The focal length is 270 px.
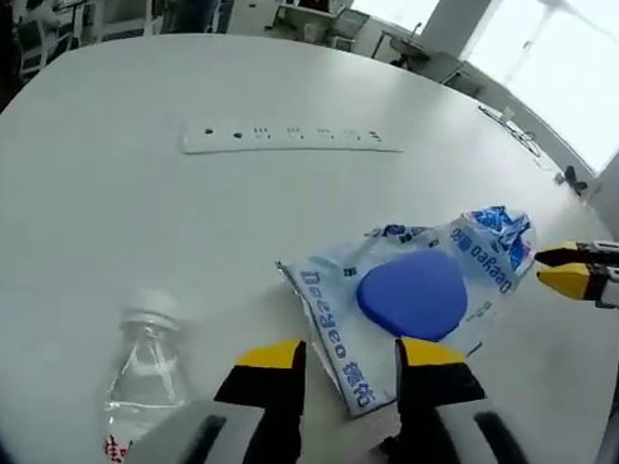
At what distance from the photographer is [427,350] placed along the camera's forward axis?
0.302 ft

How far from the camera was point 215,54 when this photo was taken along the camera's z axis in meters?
0.445

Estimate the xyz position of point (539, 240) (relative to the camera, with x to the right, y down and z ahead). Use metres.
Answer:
(0.397, 0.019, 0.335)

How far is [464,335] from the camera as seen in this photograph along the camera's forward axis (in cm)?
17.4

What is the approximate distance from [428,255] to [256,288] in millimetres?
150

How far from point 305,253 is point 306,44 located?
0.770 metres

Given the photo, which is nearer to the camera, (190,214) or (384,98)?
(190,214)

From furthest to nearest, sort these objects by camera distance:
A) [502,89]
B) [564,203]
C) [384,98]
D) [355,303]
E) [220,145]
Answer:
1. [502,89]
2. [564,203]
3. [384,98]
4. [220,145]
5. [355,303]

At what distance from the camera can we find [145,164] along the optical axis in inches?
8.42

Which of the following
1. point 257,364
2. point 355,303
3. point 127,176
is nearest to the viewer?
point 257,364

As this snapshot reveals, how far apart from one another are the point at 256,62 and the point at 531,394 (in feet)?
2.208

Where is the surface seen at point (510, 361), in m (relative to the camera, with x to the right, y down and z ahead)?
(0.183, 0.127, 0.175)

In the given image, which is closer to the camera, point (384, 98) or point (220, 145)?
point (220, 145)

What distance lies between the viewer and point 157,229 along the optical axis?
0.179 m

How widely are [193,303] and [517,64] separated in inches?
108.48

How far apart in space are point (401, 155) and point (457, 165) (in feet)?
0.434

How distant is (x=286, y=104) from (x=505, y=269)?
35.0 centimetres

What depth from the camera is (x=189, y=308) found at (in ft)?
0.499

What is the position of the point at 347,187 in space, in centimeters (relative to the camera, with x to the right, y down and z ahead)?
(3.9, -4.5, 26.7)

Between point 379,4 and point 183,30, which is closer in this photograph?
point 183,30

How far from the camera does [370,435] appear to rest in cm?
12.5

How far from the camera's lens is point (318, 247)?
210 millimetres

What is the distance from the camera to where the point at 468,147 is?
0.488m
